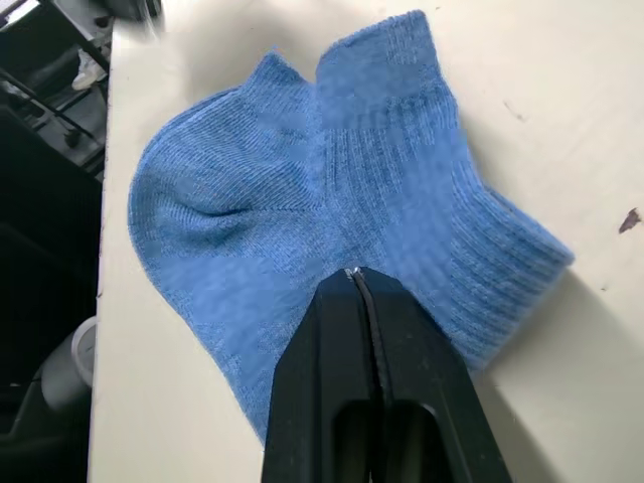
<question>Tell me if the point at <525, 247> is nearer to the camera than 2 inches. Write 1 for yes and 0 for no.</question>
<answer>0</answer>
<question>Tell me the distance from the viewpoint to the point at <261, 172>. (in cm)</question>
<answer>12.1 centimetres</answer>
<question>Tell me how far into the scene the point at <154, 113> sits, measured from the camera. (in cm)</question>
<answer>22.8 centimetres</answer>
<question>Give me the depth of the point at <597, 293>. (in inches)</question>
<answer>3.5 inches</answer>
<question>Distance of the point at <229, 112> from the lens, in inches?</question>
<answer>5.0 inches</answer>
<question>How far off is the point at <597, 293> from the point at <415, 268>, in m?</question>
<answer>0.042 metres</answer>
